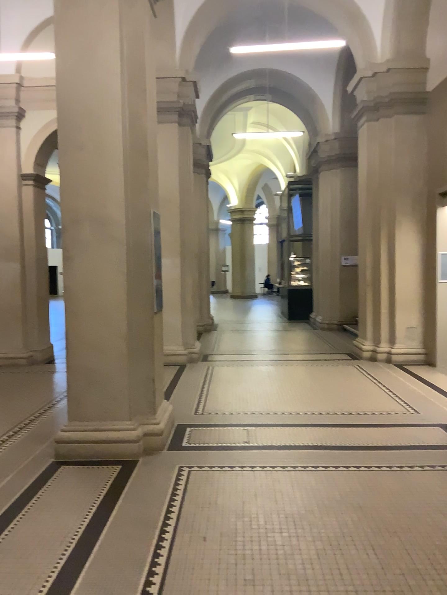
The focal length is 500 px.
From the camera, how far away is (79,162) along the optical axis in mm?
4070

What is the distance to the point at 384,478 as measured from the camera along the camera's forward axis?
3.60 meters

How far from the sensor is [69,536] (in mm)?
2820

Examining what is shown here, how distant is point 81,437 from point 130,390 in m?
0.53

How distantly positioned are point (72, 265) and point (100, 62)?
1685 millimetres

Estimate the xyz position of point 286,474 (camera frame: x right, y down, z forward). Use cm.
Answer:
(48, 137, 370)

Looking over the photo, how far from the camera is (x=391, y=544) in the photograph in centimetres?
275

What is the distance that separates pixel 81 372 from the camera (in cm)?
415

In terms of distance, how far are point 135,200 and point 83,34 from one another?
4.53 ft

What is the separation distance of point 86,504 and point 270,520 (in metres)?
1.19

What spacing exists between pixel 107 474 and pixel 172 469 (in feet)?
1.61

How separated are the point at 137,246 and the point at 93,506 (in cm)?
208

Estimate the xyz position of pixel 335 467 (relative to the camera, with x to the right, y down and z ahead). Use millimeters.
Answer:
(872, 1365, 3828)

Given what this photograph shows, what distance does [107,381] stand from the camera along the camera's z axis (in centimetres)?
419

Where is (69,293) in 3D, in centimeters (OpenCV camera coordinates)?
(-128, 2, 414)

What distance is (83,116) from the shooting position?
4.06 meters

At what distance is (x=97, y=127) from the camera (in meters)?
4.09

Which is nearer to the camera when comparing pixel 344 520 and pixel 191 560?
pixel 191 560

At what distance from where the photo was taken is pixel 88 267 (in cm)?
411
